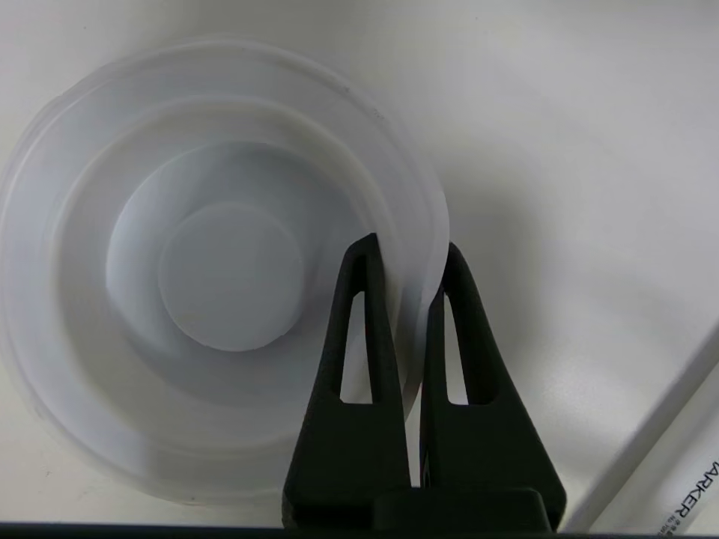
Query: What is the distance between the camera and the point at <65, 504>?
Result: 15.0 centimetres
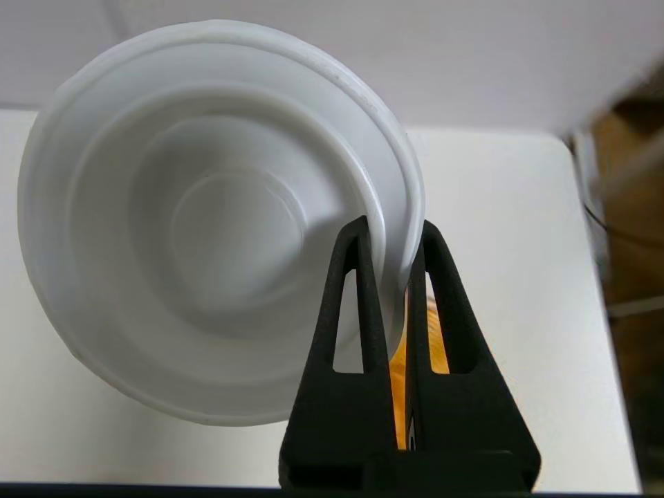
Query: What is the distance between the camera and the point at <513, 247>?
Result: 40.9 centimetres
